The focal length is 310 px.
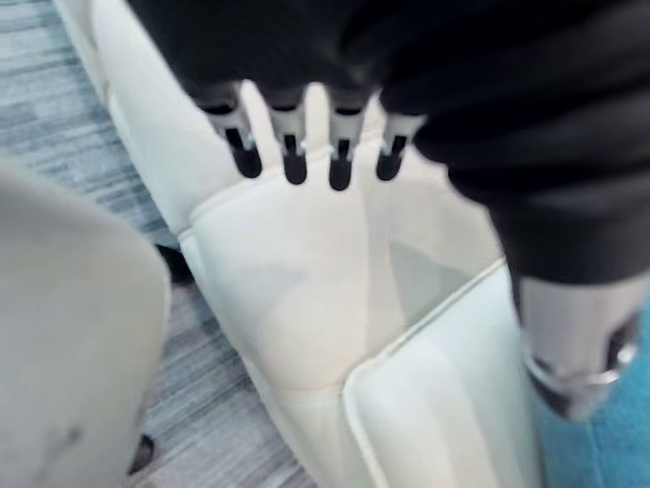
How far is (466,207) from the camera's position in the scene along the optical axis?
31.6 centimetres

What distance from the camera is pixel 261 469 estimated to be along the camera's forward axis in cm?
56.1

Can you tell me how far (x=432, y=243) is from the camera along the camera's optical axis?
0.29 m

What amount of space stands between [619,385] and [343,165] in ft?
0.56

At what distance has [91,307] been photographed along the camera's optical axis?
14.2 centimetres

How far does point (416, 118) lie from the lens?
3.02 inches

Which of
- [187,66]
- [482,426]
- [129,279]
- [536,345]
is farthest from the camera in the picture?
[482,426]

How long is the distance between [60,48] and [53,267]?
83.7 cm

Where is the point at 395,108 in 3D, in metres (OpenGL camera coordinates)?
(0.015, 0.035, -0.074)

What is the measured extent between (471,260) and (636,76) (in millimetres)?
279

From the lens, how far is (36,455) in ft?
0.36

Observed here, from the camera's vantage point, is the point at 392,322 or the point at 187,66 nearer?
the point at 187,66

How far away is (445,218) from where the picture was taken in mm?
302

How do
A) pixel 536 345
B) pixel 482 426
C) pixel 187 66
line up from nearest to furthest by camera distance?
1. pixel 187 66
2. pixel 536 345
3. pixel 482 426

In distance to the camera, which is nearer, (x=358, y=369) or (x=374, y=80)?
(x=374, y=80)

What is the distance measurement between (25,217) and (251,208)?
12.2 centimetres

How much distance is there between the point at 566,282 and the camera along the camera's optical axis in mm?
81

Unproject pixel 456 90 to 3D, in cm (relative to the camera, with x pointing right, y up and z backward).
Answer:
(2.4, 3.2, -6.1)

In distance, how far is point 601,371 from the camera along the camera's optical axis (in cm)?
9.8

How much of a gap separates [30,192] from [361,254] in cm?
20.1

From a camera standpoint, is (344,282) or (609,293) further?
(344,282)

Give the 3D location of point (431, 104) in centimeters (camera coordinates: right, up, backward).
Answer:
(2.1, 3.2, -6.6)

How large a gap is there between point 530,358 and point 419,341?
0.526 feet
